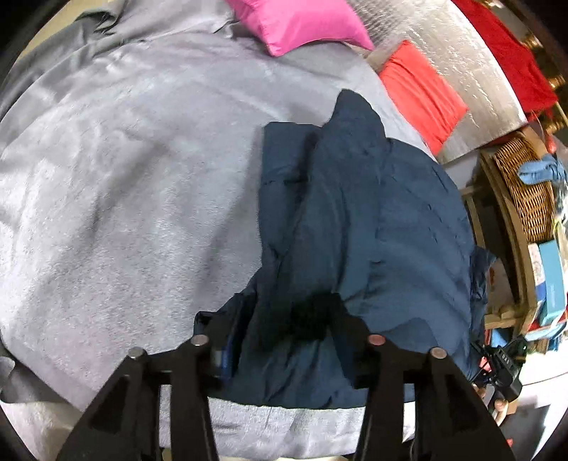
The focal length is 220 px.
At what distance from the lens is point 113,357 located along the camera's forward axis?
0.323ft

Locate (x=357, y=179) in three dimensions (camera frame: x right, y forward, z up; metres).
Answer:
(0.057, 0.155, 0.049)

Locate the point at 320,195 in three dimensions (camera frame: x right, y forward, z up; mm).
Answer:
(23, 136, 30)

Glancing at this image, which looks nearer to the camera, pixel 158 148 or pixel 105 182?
pixel 105 182

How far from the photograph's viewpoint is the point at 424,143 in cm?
58.3

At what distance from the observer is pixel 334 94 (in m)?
0.345

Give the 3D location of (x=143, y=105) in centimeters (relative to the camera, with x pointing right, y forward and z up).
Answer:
(-14.0, 15.0, 13.7)

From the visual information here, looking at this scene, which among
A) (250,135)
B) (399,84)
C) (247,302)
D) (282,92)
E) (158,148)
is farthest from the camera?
(399,84)

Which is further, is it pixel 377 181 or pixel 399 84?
pixel 399 84

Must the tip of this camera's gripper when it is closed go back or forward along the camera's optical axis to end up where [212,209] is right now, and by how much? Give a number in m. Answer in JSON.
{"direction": "forward", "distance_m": 0.028}

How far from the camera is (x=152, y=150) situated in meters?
0.145

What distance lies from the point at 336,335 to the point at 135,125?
0.731 feet

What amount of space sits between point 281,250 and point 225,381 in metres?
0.092

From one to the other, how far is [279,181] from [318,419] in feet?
0.715

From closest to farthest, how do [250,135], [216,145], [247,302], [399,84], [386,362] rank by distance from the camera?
[386,362] < [247,302] < [216,145] < [250,135] < [399,84]

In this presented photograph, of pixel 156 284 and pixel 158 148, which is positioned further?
pixel 158 148

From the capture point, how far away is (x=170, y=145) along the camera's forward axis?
154 millimetres

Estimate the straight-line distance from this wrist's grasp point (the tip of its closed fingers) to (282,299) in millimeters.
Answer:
15

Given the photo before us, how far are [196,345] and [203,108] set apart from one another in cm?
21.4

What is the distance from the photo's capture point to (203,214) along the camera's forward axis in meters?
0.154

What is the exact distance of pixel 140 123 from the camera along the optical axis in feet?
0.475

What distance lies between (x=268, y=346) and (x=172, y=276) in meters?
0.079

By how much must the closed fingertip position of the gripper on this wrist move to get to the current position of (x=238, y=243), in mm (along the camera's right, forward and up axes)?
(-33, 31, 34)

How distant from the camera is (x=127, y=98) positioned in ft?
0.470

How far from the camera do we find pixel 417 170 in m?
0.207

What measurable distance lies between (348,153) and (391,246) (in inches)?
3.26

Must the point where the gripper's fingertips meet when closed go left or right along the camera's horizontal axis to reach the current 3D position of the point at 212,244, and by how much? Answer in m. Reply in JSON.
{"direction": "left", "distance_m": 0.051}
